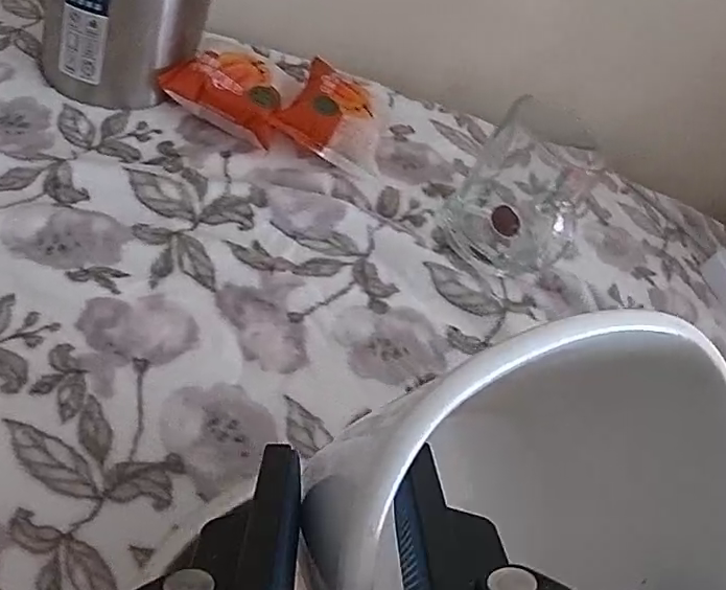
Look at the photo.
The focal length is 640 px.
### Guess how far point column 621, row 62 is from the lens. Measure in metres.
0.580

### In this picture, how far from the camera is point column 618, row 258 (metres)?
0.550

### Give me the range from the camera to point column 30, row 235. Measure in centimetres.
34.4

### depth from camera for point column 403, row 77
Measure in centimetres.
59.4

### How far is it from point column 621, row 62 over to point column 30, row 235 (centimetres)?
55.2

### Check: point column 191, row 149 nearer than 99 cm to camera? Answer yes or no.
Yes

